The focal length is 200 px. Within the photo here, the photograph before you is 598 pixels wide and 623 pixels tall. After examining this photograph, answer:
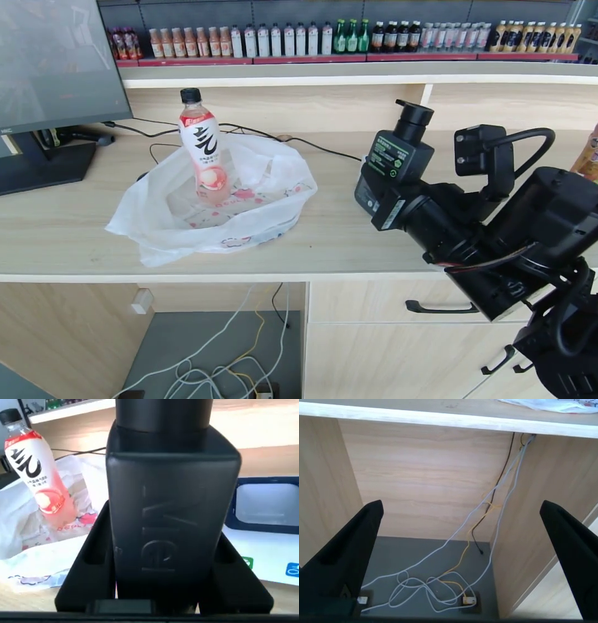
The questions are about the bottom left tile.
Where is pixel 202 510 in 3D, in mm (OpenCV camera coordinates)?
(16, 0, 62)

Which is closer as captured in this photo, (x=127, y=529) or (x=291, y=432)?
(x=127, y=529)

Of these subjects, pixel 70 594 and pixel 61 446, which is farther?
pixel 61 446

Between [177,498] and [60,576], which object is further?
[60,576]

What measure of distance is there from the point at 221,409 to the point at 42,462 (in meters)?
0.409

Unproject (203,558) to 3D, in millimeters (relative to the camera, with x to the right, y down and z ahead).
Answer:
(19, 17, 73)

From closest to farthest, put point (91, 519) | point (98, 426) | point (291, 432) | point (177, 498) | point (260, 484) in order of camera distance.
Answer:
1. point (177, 498)
2. point (260, 484)
3. point (91, 519)
4. point (291, 432)
5. point (98, 426)

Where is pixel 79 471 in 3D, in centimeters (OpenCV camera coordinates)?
(-15.4, -8.5, 44.0)

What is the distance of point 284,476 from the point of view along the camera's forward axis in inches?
10.38

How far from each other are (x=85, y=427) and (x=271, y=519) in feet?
1.904

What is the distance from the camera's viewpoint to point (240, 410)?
1.551ft

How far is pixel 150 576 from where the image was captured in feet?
0.253

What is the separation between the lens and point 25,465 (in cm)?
31.6

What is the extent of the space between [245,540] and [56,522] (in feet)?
1.066

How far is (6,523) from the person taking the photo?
38.3 centimetres

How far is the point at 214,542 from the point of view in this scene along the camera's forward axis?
2.76 inches

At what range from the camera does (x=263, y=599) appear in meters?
0.068

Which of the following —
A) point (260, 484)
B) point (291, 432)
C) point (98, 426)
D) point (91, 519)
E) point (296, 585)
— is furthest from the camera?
point (98, 426)

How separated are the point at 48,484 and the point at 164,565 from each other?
334mm

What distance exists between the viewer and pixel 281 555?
0.210m

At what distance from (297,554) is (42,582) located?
0.999ft

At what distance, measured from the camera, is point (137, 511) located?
2.41 inches

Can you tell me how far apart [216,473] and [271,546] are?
19.1 centimetres
